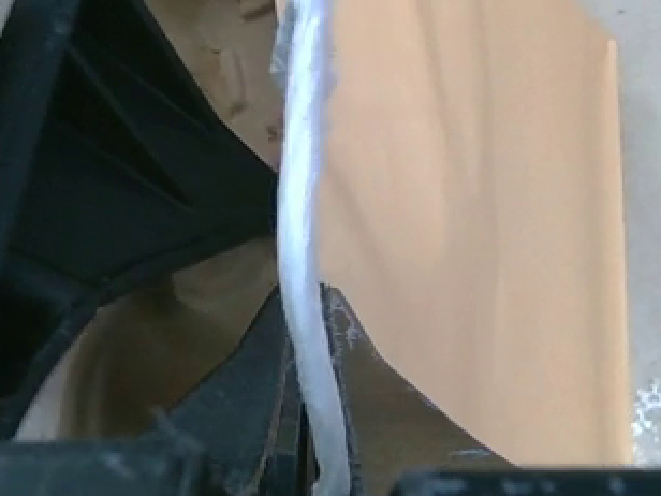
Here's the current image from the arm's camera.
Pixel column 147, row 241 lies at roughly 157 mm from the camera.
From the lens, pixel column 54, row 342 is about 120 mm away.
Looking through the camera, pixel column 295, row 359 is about 107 mm away.
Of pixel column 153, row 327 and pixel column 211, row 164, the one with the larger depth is pixel column 153, row 327.
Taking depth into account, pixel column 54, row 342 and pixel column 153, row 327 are 95 mm apart.
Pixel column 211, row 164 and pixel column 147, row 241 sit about 29 mm from each other.
